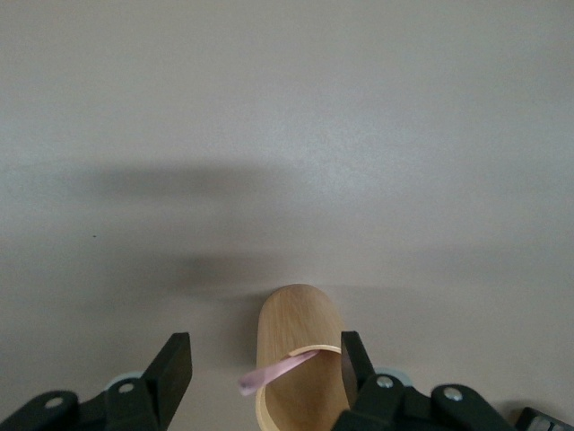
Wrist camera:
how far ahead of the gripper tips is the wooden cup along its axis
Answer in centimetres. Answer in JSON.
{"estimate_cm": 9.4}

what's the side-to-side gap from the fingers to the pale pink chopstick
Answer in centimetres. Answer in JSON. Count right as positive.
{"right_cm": -0.7}

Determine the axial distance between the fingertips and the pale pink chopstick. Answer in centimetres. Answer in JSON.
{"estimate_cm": 5.0}

